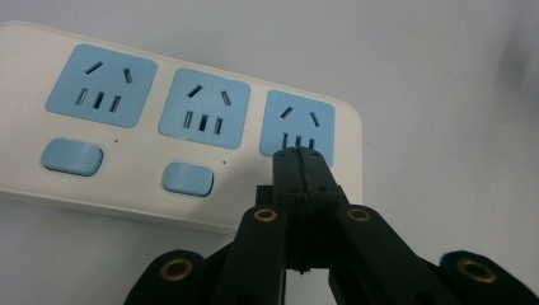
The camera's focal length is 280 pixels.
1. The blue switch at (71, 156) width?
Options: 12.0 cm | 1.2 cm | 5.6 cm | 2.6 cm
1.2 cm
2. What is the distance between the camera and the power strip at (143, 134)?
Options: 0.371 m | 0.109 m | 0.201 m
0.109 m
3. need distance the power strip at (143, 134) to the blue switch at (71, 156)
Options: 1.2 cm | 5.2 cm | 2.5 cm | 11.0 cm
2.5 cm
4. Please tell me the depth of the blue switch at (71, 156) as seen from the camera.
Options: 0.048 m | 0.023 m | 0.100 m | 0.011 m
0.100 m
